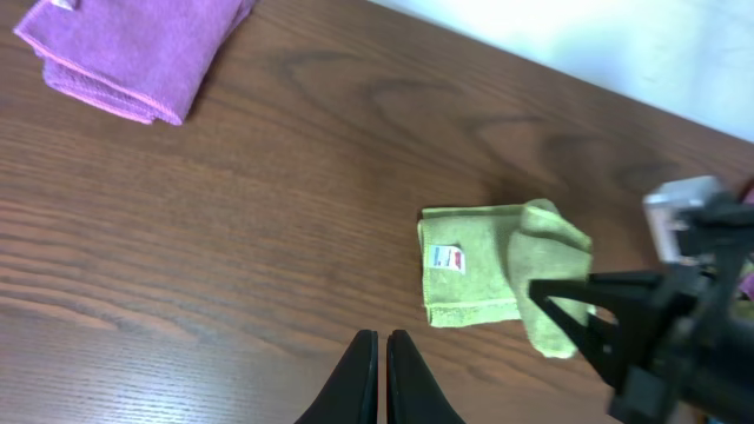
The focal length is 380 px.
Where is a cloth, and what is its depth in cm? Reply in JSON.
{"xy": [126, 51], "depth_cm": 28.5}
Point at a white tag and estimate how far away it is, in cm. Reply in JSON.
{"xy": [445, 254], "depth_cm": 35.4}
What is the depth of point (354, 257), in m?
0.353
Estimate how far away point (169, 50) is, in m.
0.297
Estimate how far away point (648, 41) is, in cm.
40.7
